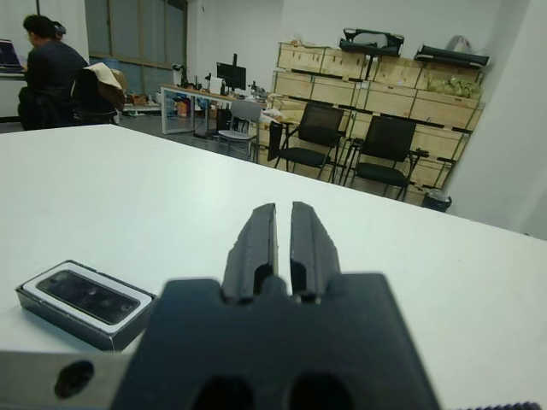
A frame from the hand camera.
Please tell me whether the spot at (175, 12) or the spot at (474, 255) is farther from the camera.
spot at (175, 12)
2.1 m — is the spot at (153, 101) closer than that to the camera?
no
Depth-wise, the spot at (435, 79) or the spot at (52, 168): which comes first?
spot at (52, 168)
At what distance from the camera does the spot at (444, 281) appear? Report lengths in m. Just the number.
0.35
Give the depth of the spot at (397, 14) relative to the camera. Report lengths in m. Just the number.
2.49
